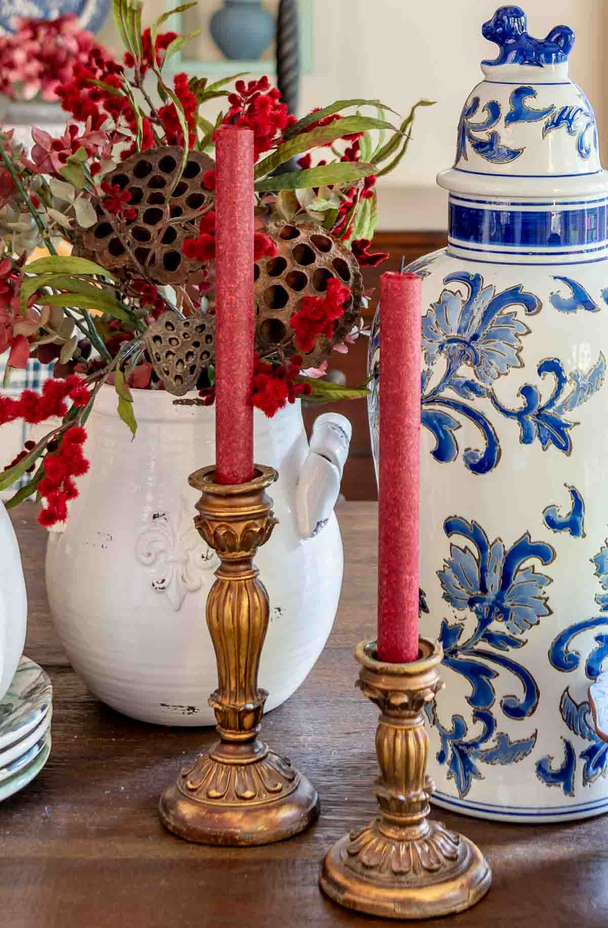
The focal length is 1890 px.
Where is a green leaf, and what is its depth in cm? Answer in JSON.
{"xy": [316, 140], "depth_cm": 124.6}
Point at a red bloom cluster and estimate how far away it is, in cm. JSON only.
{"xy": [62, 476], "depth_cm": 117.1}
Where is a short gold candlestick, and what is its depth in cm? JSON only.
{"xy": [237, 635], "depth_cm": 117.3}
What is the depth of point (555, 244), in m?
1.205
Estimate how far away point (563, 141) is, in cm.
120.8
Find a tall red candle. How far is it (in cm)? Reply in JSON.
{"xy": [400, 466], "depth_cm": 107.7}
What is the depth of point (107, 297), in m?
1.241
